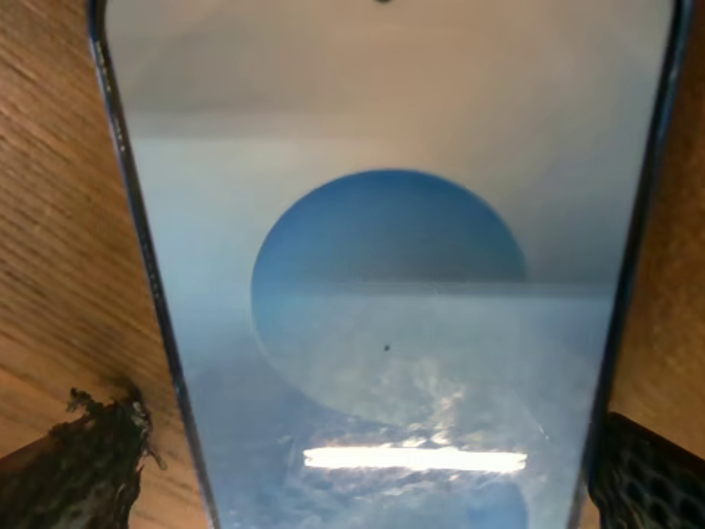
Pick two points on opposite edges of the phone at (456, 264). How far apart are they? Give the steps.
Actual size ≈ 8.6 cm
Opposite edges: (146, 264), (633, 264)
Size in pixels = 633 − 146 = 487 px
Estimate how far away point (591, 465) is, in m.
0.097
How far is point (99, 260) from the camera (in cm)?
8.5
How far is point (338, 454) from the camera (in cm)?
9.5
